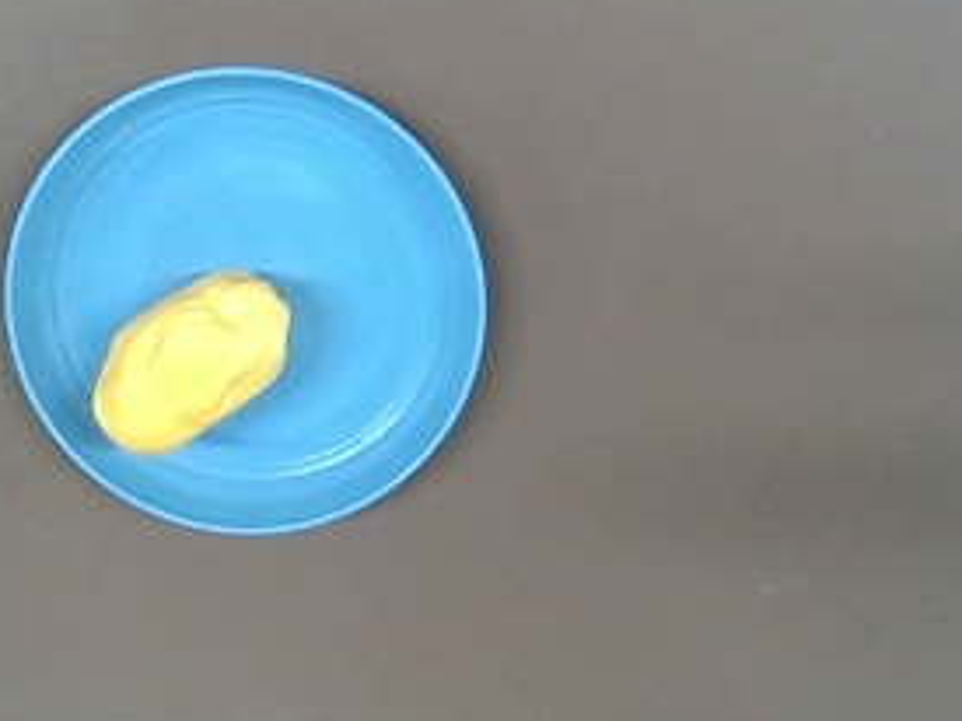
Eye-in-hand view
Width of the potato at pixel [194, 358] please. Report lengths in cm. 5.1 centimeters, roughly.
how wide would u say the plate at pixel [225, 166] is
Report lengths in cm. Roughly 20.1 centimeters.
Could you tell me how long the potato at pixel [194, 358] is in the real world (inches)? About 3.4 inches.
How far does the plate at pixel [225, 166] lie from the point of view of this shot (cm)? Approximately 56.8 centimeters.
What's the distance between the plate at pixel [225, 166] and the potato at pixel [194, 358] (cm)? That's roughly 8.7 centimeters.
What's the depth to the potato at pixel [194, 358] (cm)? Looks like 53.2 centimeters.
